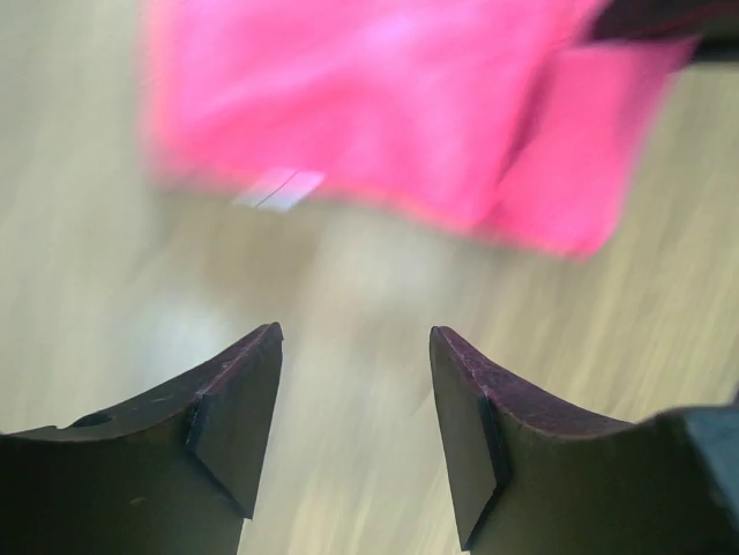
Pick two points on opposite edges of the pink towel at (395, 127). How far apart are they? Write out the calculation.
Physical span ~ 21.6 cm
Opposite edges: (147, 127), (644, 127)
Span in the image = 644 - 147 = 497 px
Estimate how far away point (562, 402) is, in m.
0.08
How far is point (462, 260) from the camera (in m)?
0.24
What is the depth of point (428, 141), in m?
0.22
